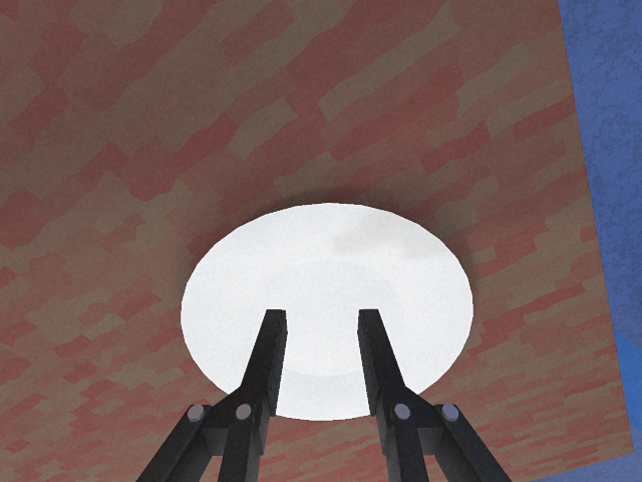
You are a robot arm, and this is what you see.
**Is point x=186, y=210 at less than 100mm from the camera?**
No.

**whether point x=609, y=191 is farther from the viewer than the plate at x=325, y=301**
Yes.

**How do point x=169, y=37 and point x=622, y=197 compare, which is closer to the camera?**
Point x=169, y=37.

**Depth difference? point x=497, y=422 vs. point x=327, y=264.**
103mm.

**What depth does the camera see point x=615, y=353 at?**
241mm.

